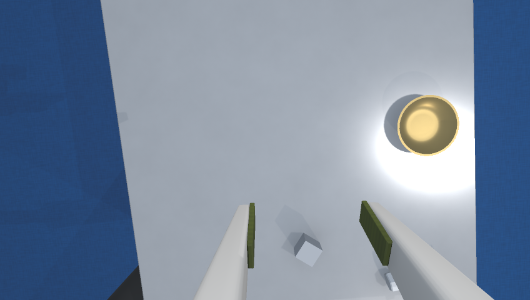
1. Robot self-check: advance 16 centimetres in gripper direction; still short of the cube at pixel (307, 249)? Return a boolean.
True
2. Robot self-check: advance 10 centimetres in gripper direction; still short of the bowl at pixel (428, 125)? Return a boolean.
True
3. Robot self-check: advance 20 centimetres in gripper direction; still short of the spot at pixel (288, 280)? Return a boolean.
True
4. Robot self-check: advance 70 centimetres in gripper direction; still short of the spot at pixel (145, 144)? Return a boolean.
False
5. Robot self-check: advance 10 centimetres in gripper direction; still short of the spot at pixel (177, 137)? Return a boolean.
True
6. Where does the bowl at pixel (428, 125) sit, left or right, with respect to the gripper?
Right.
